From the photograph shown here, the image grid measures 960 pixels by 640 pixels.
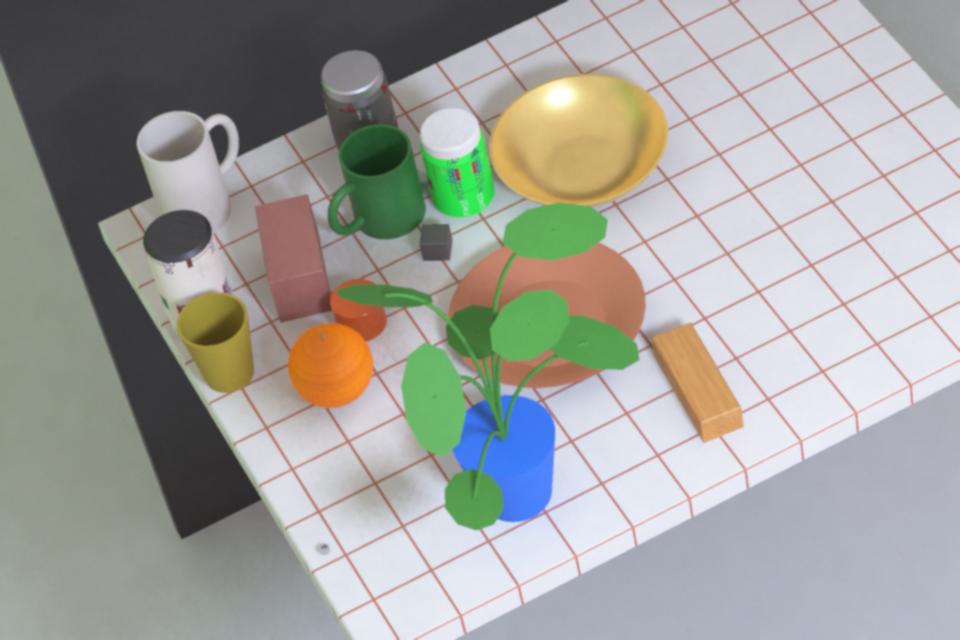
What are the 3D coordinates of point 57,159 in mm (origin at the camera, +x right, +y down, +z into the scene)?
(-442, -168, 3271)

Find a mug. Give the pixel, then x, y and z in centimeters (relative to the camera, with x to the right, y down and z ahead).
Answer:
(188, 164), at (-28.0, -14.9, 300.5)

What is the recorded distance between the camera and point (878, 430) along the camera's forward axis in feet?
12.21

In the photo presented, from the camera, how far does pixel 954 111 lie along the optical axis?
3041 millimetres

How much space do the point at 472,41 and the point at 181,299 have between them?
2.093ft

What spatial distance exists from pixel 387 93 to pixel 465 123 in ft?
0.39

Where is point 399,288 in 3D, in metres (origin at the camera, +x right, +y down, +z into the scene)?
(-0.068, -0.027, 2.631)

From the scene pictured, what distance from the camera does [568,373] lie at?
2.88 m

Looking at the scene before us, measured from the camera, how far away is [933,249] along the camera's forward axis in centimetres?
293.2

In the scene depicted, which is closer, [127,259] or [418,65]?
[127,259]

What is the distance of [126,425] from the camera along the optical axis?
12.789 ft

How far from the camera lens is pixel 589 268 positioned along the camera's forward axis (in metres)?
2.96

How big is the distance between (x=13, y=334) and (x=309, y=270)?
3.815ft

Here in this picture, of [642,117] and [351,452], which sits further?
[642,117]

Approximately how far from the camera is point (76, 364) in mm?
3976

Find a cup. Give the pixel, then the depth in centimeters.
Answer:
(218, 340), 295.9 centimeters

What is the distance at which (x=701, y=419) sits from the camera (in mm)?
2803

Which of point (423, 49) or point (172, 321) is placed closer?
point (172, 321)

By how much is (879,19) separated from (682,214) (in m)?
1.24
